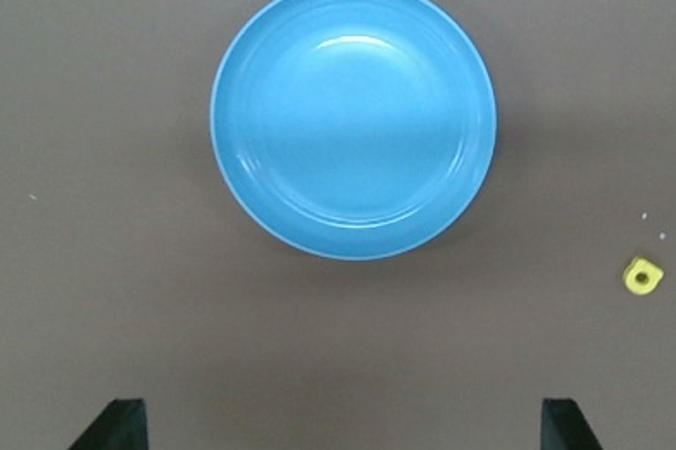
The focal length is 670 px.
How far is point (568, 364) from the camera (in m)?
0.53
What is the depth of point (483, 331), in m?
0.52
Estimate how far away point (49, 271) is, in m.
0.51
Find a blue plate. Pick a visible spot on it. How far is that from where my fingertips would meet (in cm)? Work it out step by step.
Where the fingertips would meet: at (346, 413), depth: about 16.4 cm
Blue plate: at (352, 121), depth: about 47.9 cm
Ahead = object depth - fingertip depth = 47.9 - 16.4 = 31.5 cm
Right of the fingertips: about -1.5 cm
Down from the fingertips: about -9.0 cm
Distance = sqrt(ahead^2 + right^2 + down^2) = sqrt(31.5^2 + (-1.5)^2 + (-9.0)^2) = 32.8 cm
